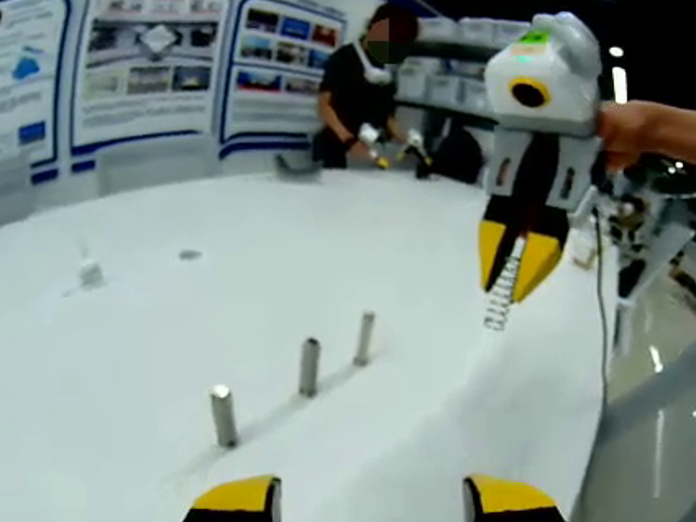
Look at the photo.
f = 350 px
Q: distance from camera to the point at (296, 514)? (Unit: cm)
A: I'd say 18 cm.
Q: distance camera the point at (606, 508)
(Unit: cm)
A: Roughly 19 cm.
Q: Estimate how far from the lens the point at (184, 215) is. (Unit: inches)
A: It's about 28 in away.
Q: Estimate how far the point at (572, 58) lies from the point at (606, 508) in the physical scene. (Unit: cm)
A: About 37 cm.
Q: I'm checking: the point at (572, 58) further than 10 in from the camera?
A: no
